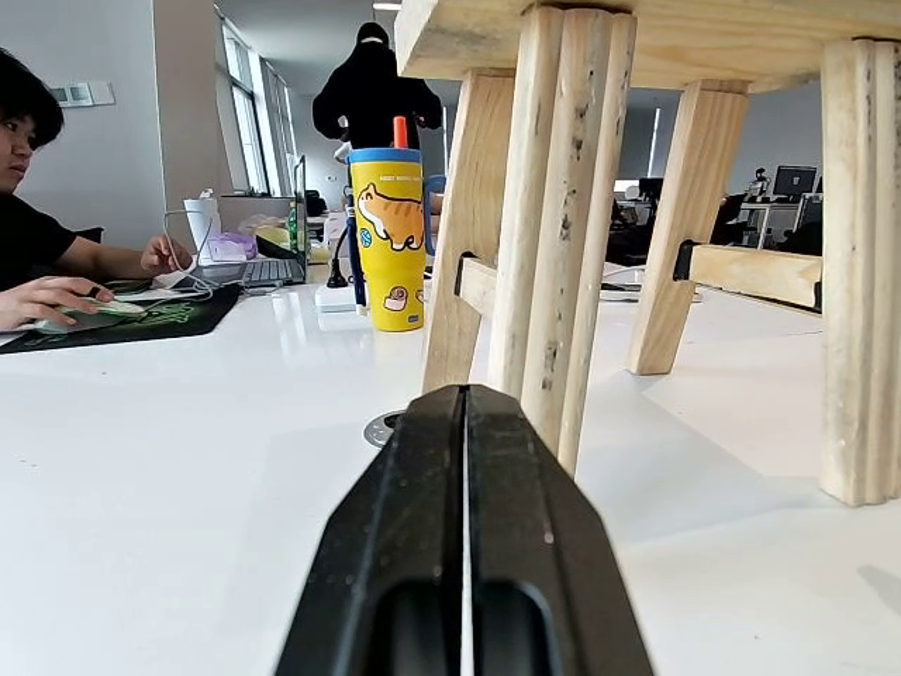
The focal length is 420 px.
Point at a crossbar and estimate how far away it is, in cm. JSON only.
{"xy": [755, 271], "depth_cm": 24.4}
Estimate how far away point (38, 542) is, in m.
0.20
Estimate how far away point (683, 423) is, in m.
0.30
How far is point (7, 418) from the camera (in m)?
0.33
